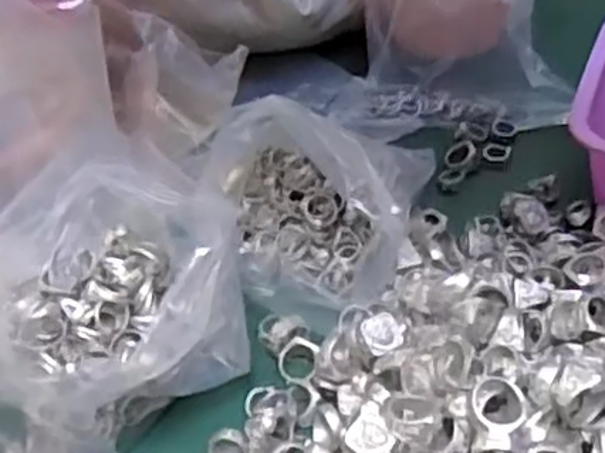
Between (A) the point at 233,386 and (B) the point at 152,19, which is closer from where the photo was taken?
(A) the point at 233,386

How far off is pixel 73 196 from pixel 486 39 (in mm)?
458

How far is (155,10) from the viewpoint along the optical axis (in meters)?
0.785

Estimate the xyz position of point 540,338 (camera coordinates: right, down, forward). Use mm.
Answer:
(131, 62, 492)

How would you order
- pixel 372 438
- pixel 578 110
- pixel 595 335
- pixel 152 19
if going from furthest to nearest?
pixel 152 19
pixel 578 110
pixel 595 335
pixel 372 438

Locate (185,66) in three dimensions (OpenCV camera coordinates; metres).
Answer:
(-0.101, -0.138, 0.771)

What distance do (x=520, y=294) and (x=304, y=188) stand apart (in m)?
0.172

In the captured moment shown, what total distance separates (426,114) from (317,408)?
1.110 ft

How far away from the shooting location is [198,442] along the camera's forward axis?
53.5 centimetres

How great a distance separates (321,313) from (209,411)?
0.345 ft

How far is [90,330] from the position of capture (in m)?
0.493

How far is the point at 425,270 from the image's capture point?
1.865 feet

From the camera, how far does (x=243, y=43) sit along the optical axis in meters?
0.815

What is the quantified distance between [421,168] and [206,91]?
197 millimetres

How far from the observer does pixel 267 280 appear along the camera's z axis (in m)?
0.611

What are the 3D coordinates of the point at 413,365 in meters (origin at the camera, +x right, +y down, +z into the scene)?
(0.056, 0.069, 0.448)

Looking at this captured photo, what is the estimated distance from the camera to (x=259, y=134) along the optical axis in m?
0.562

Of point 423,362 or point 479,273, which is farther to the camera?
point 479,273

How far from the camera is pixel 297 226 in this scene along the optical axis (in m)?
0.621

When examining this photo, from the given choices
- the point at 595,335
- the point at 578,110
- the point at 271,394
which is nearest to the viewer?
the point at 595,335

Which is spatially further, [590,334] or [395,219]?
[395,219]

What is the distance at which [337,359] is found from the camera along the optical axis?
527 mm

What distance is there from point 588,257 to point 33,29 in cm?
40.9
